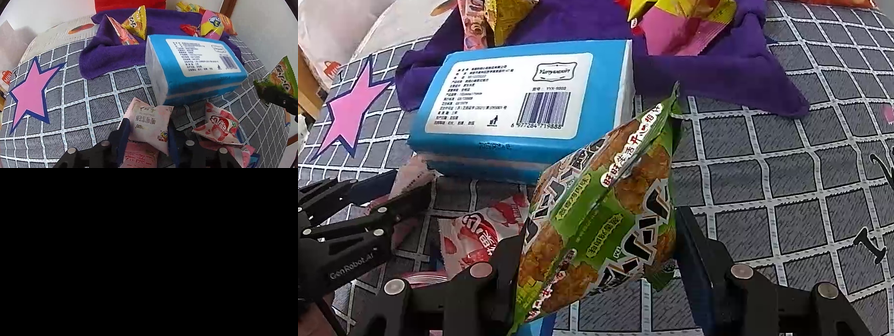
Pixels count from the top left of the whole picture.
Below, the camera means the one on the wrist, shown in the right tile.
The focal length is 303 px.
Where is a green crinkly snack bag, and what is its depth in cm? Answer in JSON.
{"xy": [606, 209], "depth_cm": 7.5}
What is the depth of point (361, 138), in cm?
27.0
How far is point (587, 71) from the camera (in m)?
0.182
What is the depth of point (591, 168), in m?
0.082
